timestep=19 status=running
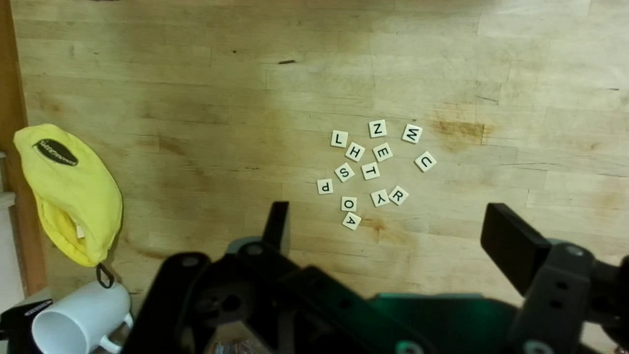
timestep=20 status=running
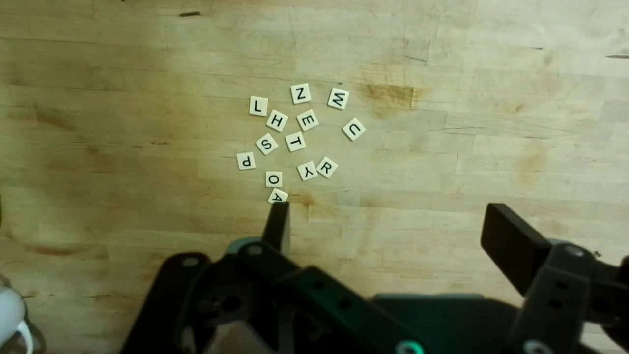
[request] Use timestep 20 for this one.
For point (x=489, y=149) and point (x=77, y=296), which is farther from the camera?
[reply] point (x=77, y=296)
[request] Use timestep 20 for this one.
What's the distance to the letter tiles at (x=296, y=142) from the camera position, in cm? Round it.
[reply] approx. 40 cm
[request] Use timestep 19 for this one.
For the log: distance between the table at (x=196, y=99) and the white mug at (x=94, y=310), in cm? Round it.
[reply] approx. 32 cm
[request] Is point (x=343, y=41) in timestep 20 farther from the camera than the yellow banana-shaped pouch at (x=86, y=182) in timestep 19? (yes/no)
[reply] no
